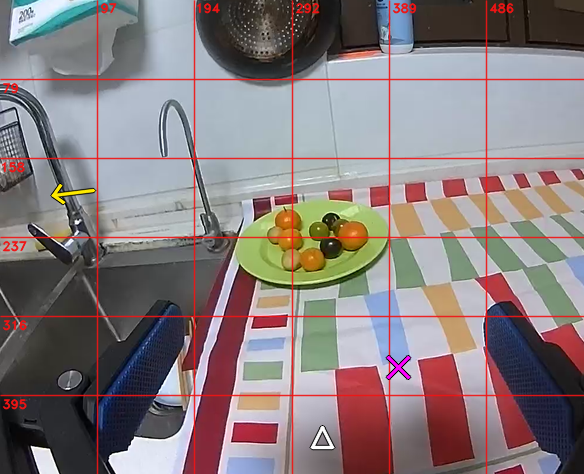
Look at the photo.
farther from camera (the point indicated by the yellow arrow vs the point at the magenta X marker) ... The point indicated by the yellow arrow.
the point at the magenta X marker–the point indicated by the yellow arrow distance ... 766 mm.
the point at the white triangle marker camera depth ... 274 mm.
